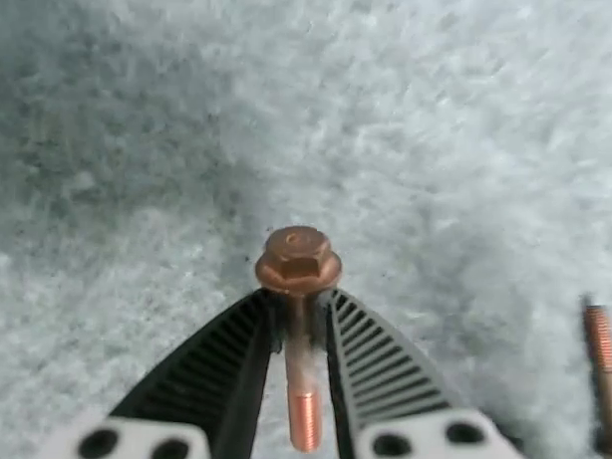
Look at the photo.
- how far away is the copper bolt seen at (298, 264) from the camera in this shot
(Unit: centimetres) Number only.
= 11.0
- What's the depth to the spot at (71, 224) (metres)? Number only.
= 0.146
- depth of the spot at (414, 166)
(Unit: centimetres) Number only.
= 19.2
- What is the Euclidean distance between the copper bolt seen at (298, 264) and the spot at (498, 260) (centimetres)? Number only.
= 12.9
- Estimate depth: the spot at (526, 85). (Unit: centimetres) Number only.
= 21.8
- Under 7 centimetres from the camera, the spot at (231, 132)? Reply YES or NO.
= NO.
